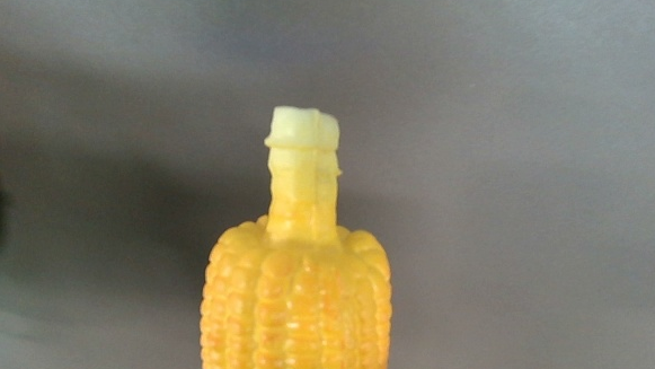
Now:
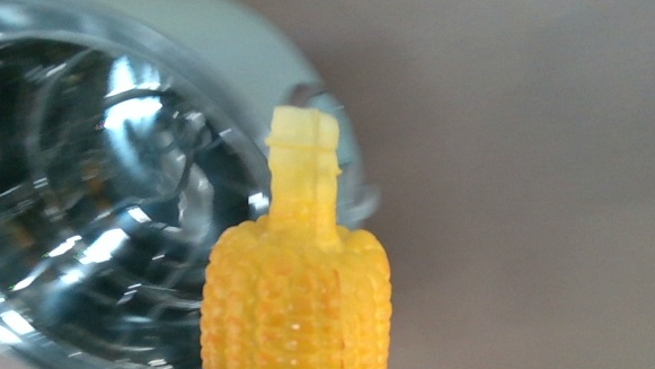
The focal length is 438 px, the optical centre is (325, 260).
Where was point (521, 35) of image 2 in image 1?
[135, 124]
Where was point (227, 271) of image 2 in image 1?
moved
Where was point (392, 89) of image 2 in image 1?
[26, 128]
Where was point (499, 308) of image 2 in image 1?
[150, 361]
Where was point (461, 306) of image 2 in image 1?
[116, 347]
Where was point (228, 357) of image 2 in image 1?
moved
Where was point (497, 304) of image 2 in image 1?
[147, 356]
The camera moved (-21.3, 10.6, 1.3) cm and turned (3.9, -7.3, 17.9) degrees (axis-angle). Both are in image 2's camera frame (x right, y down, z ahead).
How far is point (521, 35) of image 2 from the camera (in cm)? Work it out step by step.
Same point in image 1: (135, 124)
Lens distortion: small
Without the rotation = (135, 124) rotated by (-3.9, 7.3, -17.9) degrees = (174, 214)
Disparity in x = 174 - 521 = -347 px
Pixels from centre = 174 - 325 = -151 px
Depth = (focal length × move right - pixels from centre × move ahead) / disparity = (438 × (-21.3) - (-151) × 1.3) / (-347) = (-9329.4 - (-196.3)) / (-347) = -9133.1 / (-347) = 26.3 cm
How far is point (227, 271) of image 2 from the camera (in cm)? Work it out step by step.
Same point in image 1: it moved, so can't triangulate
Depth by eye ≈ 11.1 cm
